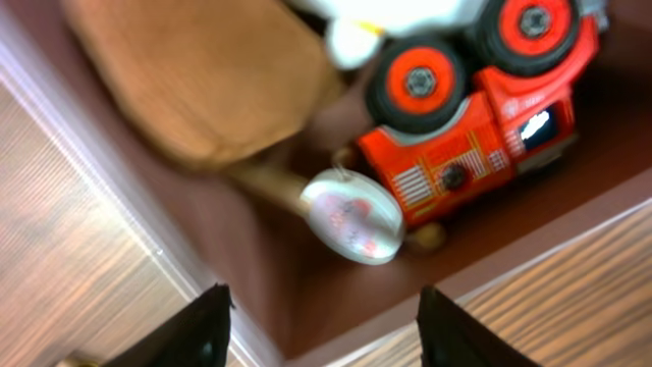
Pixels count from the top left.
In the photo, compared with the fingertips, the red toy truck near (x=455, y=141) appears higher.
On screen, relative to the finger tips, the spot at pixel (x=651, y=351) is lower.
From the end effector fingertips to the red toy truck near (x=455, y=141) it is 7.8 cm.
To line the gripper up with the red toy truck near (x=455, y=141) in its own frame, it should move 5.1 cm right and 3.1 cm up.
